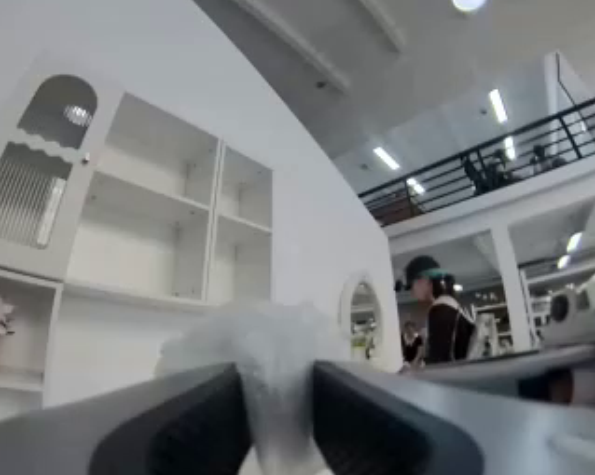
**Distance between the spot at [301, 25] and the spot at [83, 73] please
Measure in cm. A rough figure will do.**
510

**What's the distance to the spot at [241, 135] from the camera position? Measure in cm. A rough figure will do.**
156

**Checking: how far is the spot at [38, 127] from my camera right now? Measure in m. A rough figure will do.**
0.54

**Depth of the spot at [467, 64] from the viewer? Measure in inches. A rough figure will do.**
183

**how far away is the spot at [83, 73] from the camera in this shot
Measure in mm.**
653

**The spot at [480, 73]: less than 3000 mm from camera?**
no

